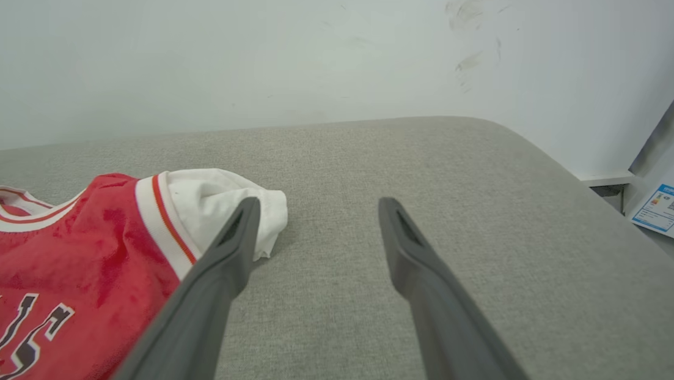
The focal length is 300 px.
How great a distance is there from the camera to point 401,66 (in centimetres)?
55.1

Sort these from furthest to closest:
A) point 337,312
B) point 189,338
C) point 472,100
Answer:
point 472,100, point 337,312, point 189,338

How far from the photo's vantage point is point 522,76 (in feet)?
1.975

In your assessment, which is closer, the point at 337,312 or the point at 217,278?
the point at 217,278

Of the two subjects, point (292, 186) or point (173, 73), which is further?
point (173, 73)

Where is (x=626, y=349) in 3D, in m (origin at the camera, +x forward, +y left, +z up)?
(0.176, -0.170, -0.094)

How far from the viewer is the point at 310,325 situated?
175 mm

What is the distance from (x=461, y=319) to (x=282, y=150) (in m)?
0.291

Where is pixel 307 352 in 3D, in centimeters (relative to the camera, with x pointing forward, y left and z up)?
(16.4, 1.7, -9.1)

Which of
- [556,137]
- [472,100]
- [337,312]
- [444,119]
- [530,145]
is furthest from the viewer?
[556,137]

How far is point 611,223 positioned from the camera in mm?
263

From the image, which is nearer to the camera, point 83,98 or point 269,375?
point 269,375

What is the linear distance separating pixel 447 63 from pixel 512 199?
0.377 m

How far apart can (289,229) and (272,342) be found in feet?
0.283

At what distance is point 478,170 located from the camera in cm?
31.2

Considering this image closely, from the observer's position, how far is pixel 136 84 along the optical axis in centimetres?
49.4

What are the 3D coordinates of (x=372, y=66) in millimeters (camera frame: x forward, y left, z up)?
(543, -63, 224)

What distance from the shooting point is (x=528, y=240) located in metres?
0.239

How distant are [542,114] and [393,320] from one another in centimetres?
67.7

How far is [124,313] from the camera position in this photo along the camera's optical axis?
0.151 meters

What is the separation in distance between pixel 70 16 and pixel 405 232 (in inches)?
24.36

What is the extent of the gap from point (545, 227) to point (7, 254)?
40.3cm

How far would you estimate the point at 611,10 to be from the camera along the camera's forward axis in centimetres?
55.0
